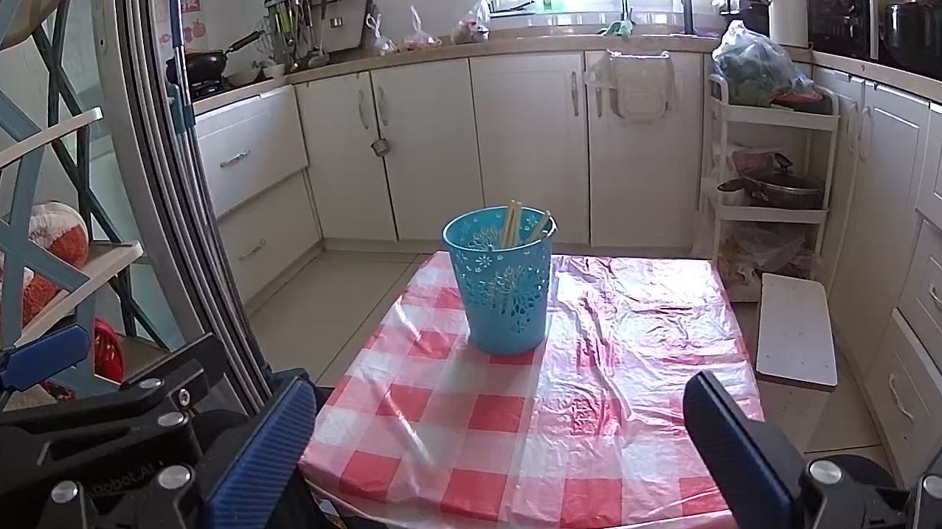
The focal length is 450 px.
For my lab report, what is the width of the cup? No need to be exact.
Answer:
0.11 meters
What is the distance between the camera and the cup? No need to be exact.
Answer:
0.52 meters
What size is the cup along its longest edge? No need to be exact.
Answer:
0.20 meters
